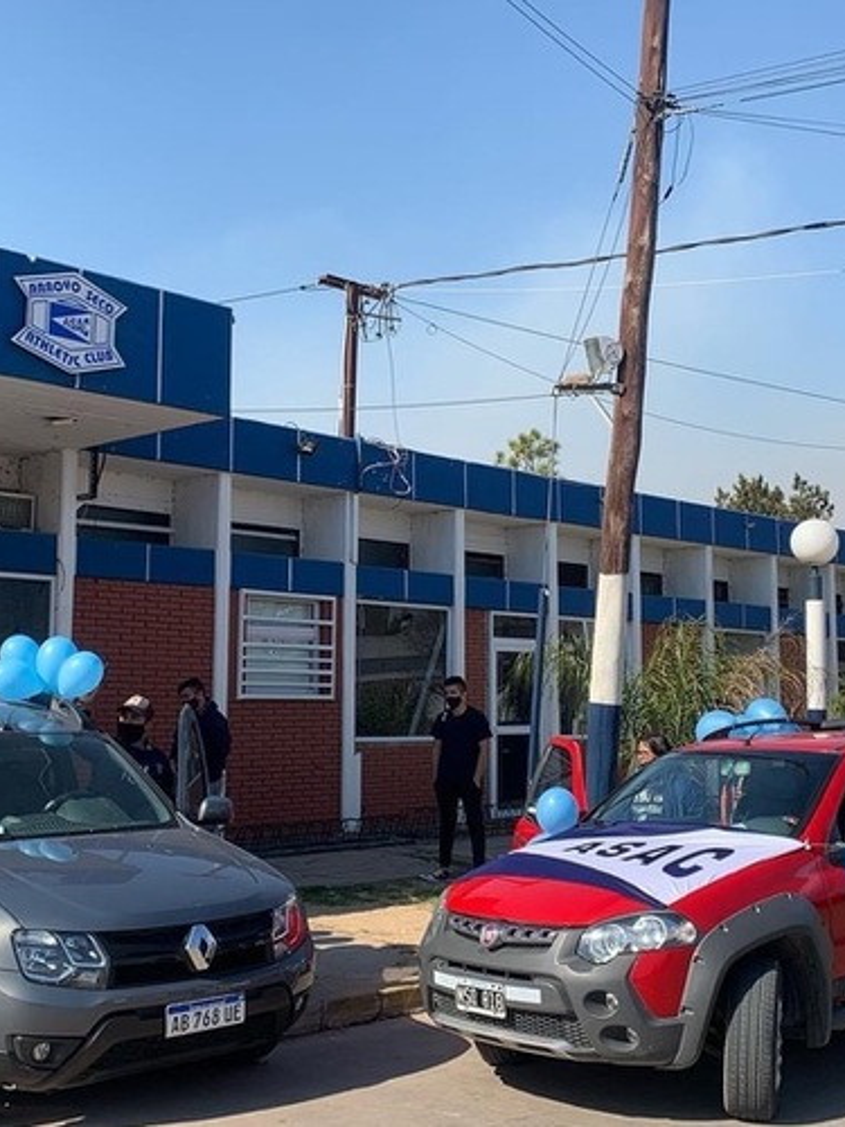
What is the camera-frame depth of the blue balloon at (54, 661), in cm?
850.8
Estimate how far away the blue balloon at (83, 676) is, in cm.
829.7
